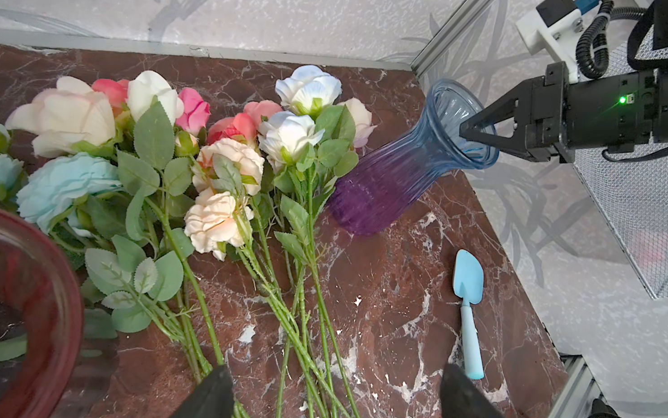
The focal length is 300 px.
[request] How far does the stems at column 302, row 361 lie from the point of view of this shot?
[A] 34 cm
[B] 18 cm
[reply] [A]
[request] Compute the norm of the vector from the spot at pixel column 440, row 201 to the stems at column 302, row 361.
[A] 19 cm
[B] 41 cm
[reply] [B]
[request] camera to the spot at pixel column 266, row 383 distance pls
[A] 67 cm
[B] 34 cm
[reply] [B]
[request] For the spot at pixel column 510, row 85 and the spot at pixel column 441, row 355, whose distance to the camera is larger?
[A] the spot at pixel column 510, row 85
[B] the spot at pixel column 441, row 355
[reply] [A]
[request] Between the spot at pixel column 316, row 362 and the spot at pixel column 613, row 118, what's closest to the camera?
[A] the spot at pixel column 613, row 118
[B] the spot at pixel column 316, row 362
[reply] [A]
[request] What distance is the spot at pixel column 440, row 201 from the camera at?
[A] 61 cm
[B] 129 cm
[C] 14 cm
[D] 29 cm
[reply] [A]
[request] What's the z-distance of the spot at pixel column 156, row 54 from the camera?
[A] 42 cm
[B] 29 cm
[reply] [A]
